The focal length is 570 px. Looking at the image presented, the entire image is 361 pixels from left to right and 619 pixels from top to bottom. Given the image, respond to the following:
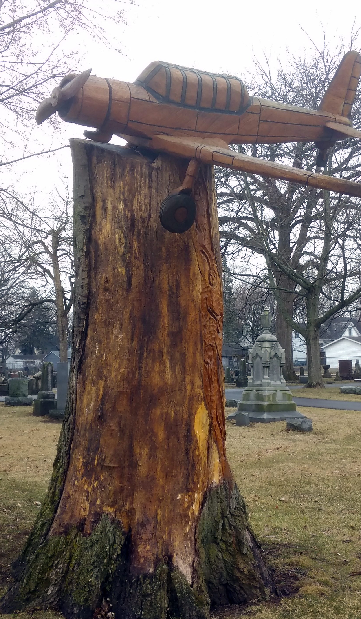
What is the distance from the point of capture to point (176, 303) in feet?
12.7

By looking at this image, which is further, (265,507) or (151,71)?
(265,507)

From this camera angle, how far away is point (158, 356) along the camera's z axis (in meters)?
3.79

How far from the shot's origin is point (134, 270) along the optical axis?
12.6ft

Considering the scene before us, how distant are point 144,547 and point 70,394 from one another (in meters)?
1.11

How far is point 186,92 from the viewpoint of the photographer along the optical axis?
3836 millimetres

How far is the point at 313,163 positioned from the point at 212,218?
16376 millimetres

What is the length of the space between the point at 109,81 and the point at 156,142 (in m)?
0.49

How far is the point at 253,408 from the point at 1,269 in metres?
21.0

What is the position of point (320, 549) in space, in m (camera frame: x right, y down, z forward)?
(1.22, 2.08, 4.92)

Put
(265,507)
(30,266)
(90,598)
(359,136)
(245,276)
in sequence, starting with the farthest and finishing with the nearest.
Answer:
(245,276)
(30,266)
(265,507)
(359,136)
(90,598)

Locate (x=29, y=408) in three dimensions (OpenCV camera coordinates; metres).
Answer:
(-4.88, 3.20, 18.53)

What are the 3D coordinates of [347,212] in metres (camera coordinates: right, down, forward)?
(5.99, -3.51, 20.20)

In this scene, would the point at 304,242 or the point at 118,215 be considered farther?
the point at 304,242

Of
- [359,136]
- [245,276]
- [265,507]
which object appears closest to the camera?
[359,136]

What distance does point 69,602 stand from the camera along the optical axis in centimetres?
343

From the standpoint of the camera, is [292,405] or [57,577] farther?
[292,405]

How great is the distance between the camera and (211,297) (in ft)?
13.2

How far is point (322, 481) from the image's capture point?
775 centimetres

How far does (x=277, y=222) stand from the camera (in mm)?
22342

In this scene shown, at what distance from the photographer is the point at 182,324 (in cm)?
388

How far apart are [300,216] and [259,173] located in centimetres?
1969

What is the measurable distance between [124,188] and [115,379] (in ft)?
4.26
